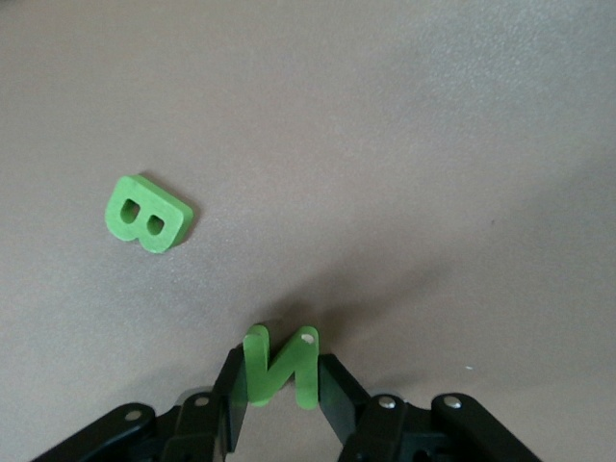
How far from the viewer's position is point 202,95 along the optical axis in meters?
0.14

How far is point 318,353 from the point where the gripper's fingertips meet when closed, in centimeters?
2.9

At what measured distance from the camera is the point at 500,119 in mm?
127

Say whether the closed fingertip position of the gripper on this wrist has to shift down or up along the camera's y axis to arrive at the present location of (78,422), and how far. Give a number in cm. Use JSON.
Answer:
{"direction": "down", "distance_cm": 3.2}

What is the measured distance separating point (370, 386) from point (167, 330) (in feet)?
0.29

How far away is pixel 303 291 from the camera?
0.15m

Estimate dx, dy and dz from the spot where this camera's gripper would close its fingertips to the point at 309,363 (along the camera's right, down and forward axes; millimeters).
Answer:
(10, -9, -21)

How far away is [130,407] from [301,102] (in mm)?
115

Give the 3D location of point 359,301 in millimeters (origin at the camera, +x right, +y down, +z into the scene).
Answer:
(19, 27, 145)

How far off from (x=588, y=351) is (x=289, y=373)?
0.11 metres

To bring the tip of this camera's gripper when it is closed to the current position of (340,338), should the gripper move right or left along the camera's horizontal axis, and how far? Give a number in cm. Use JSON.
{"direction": "right", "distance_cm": 2.3}

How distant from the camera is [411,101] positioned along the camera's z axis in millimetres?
130

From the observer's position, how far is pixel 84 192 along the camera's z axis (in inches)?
6.19

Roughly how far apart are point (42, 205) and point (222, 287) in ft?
0.29

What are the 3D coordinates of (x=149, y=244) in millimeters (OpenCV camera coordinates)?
(-64, 5, 147)

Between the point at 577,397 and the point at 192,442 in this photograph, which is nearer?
the point at 192,442

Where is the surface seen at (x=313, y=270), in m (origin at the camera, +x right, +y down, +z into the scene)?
(0.001, 0.015, 0.146)

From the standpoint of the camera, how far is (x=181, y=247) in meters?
0.15

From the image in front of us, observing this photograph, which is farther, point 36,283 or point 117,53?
point 36,283

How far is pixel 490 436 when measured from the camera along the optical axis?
9.4cm

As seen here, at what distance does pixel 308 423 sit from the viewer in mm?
158

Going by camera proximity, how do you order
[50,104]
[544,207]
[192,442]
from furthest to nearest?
[50,104] > [544,207] > [192,442]

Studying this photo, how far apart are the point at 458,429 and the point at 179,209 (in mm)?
117

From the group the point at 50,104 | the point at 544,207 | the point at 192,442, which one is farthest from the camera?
the point at 50,104

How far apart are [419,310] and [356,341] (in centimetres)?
2.8

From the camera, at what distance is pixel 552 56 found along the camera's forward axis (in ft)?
0.40
